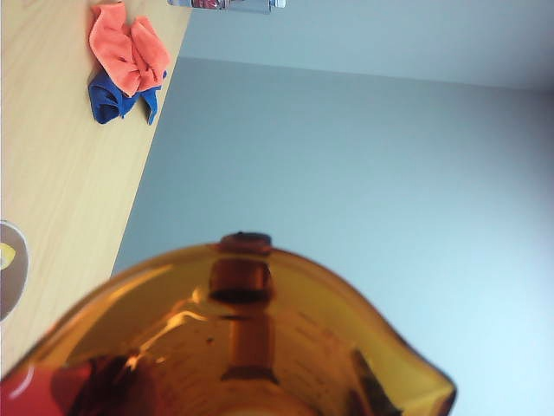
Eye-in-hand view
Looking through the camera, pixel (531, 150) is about 2.073 m away.
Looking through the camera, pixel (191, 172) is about 2.094 m away.
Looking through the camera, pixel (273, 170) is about 2.094 m away.
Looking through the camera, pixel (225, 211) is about 1.980 m away.
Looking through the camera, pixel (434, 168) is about 2.061 m away.
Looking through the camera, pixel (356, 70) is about 2.350 m away.
